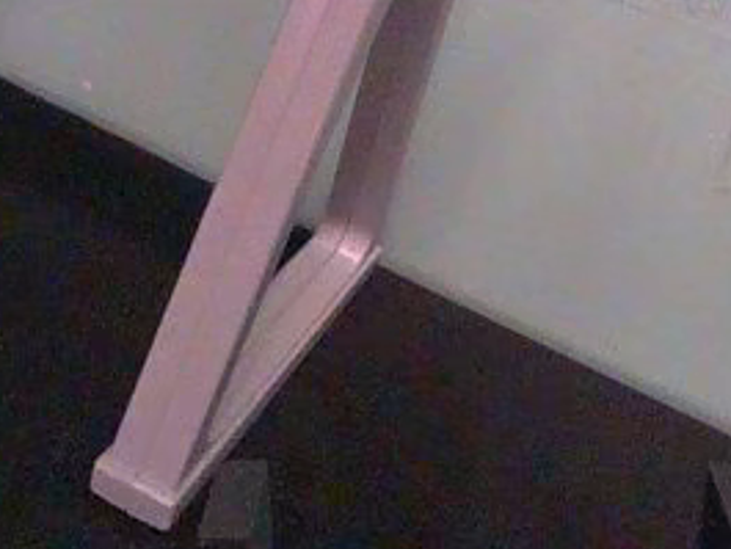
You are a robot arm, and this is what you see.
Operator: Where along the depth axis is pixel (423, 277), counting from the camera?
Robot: 45.8 centimetres.
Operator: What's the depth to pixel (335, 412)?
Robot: 37.2 centimetres.
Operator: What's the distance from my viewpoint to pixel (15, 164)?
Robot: 43.0 centimetres.
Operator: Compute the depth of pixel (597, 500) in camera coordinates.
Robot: 37.7 centimetres.
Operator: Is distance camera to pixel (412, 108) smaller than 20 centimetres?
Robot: No.
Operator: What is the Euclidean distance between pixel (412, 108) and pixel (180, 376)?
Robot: 13.5 centimetres.
